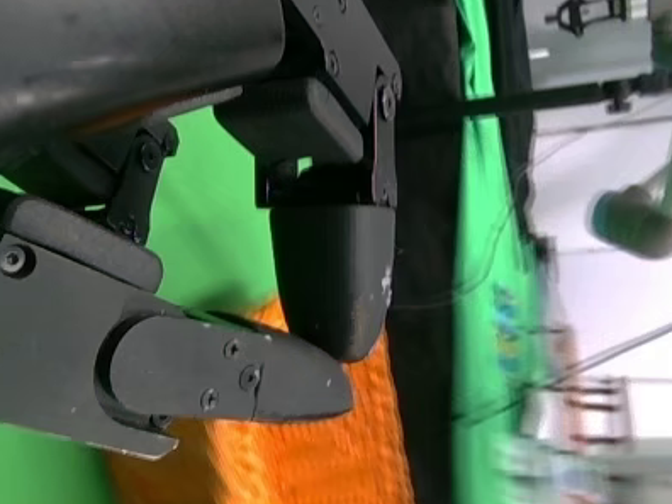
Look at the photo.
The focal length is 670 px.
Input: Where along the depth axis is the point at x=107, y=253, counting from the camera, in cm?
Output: Depth: 9.5 centimeters.
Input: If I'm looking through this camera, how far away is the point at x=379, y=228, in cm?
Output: 13.7 centimeters, roughly.
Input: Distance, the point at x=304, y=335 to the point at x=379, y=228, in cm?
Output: They're about 2.7 centimeters apart.
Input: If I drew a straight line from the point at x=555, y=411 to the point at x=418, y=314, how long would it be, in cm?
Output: About 38.2 centimeters apart.
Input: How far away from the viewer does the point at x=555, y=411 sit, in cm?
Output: 110.3 centimeters or so.
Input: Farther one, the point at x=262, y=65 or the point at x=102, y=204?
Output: The point at x=102, y=204 is more distant.
